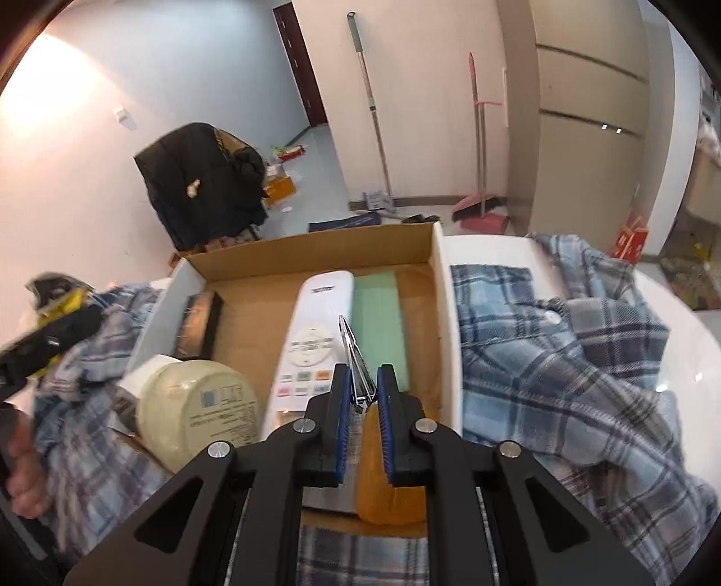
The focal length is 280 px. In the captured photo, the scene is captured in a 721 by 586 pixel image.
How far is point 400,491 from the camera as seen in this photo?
9.3 cm

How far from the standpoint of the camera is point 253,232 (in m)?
1.521

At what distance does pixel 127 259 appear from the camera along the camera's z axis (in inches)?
50.44

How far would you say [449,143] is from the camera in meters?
1.186

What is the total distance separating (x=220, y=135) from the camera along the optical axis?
3.309 feet

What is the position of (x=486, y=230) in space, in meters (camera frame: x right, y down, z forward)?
(0.640, -0.354, 1.259)

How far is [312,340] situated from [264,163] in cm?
130.1

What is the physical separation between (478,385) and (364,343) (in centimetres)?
7.4

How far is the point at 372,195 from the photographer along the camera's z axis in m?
1.538

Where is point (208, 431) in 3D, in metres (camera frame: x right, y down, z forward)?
(-0.073, 0.063, 0.109)

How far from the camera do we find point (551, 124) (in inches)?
24.78

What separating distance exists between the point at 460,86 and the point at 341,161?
780 millimetres

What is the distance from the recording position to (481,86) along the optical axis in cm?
91.3

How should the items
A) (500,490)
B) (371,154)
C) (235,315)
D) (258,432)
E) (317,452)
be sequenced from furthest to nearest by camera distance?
(371,154) → (235,315) → (258,432) → (317,452) → (500,490)

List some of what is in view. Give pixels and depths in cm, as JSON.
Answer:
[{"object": "remote", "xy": [315, 342], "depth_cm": 15.5}]

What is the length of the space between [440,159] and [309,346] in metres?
1.431

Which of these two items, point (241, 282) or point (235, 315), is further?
point (241, 282)
